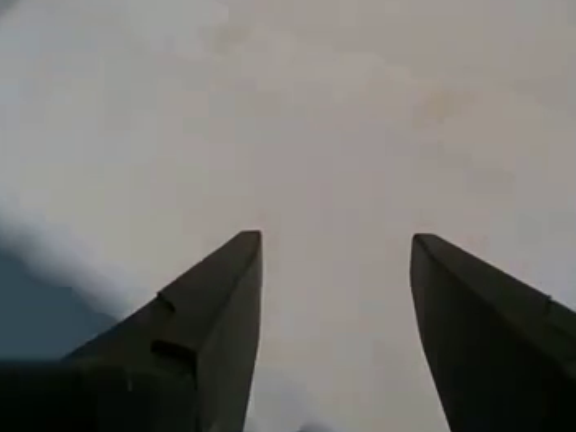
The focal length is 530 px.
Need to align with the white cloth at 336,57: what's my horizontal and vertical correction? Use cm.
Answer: 1.6 cm to the right, 1.4 cm up
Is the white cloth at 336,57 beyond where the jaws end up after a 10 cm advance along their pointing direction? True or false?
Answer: True
